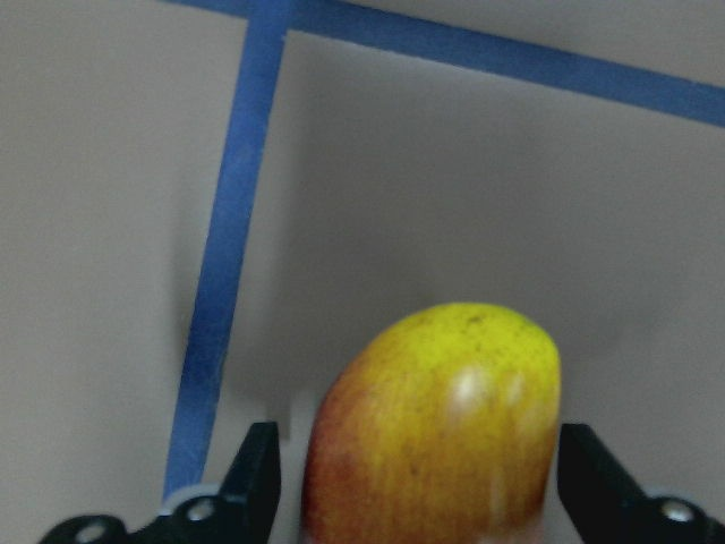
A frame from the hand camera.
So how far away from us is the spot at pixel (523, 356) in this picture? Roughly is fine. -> 13 centimeters
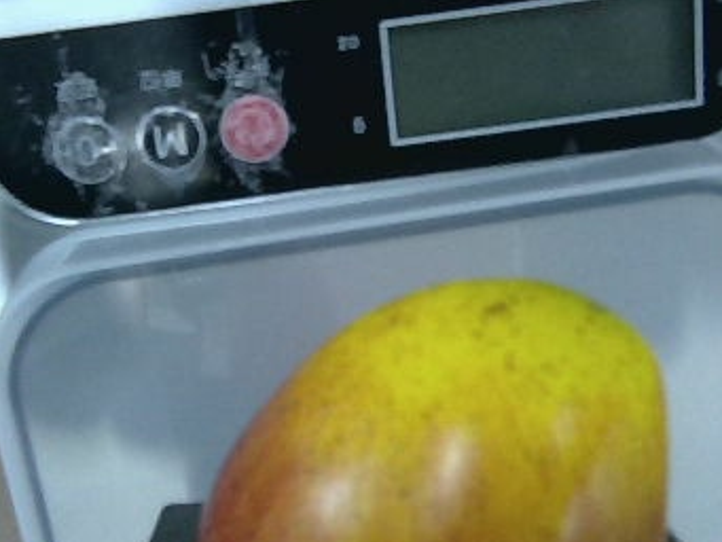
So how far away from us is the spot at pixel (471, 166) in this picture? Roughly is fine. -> 19 centimeters
